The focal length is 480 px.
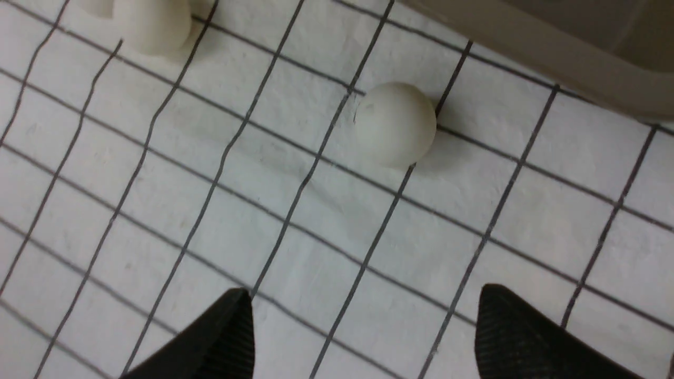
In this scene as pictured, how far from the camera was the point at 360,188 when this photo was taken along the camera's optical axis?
0.258m

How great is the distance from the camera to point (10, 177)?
0.994ft

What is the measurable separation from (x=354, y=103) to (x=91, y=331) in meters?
0.201

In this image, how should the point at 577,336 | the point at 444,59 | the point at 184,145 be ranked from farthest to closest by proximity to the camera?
the point at 184,145, the point at 444,59, the point at 577,336

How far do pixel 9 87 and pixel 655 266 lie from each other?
0.389 m

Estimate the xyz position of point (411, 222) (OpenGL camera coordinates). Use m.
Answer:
(0.034, -0.013, -0.251)

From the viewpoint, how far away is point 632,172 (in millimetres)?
234

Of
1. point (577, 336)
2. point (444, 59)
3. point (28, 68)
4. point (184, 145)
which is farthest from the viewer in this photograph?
point (28, 68)

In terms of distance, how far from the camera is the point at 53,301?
28.8 centimetres

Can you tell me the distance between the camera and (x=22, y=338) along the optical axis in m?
0.289

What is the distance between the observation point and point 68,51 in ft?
0.995

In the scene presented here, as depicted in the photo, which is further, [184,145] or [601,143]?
[184,145]

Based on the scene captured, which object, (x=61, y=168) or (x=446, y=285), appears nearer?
(x=446, y=285)

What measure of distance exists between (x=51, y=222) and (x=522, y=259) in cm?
27.4

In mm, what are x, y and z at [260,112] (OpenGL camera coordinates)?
(-50, 49, -274)

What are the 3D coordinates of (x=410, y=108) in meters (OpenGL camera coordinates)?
(0.030, 0.042, -0.224)

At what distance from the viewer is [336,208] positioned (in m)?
0.260

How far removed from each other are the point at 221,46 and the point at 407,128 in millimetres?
131

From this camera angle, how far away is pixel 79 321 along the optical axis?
28.2 cm

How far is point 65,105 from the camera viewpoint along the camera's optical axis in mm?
300

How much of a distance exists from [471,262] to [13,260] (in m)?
0.274

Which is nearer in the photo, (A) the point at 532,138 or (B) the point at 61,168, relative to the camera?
(A) the point at 532,138

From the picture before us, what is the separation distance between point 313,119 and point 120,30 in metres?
0.120
